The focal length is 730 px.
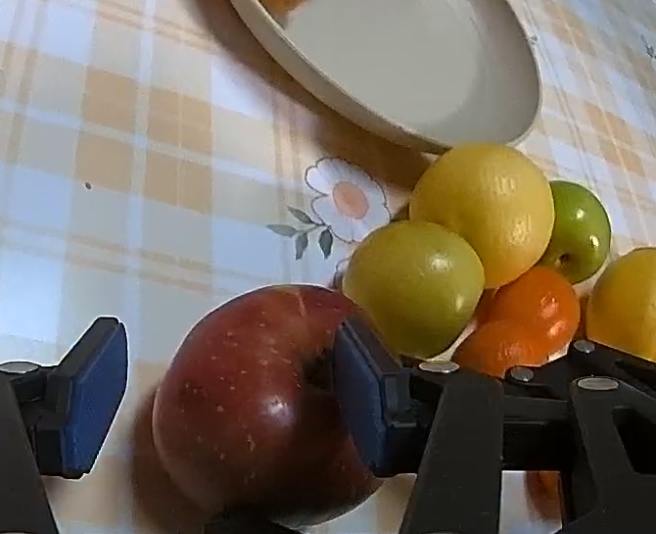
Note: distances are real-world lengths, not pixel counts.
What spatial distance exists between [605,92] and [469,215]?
0.286 meters

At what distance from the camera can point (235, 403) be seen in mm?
147

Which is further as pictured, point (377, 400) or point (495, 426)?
point (377, 400)

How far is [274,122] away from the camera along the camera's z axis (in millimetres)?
281

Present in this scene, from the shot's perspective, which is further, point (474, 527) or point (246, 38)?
point (246, 38)

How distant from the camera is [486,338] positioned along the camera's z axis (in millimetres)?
257

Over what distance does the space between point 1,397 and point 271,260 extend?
0.531 feet

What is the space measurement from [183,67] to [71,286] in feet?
0.345

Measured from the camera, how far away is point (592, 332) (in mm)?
321

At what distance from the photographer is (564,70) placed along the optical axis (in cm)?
46.2

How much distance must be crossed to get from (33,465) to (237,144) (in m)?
0.199

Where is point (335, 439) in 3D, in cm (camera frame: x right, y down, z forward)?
(0.2, 3.6, 15.0)

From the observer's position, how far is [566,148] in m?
0.411

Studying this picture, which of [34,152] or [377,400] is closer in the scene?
[377,400]

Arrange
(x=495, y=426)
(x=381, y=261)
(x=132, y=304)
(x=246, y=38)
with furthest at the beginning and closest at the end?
(x=246, y=38)
(x=381, y=261)
(x=132, y=304)
(x=495, y=426)

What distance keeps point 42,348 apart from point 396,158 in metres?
0.179

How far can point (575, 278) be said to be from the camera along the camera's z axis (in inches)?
12.33

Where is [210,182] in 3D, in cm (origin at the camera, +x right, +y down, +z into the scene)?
(-4.1, -2.9, 25.0)

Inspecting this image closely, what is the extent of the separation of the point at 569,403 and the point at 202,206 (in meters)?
0.168

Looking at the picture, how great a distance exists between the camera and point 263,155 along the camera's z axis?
0.887 feet

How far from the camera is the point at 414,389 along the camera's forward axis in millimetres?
118

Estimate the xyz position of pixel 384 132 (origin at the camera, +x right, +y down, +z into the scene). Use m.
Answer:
(0.023, -0.053, 0.288)

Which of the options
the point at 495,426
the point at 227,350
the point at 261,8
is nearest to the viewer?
the point at 495,426
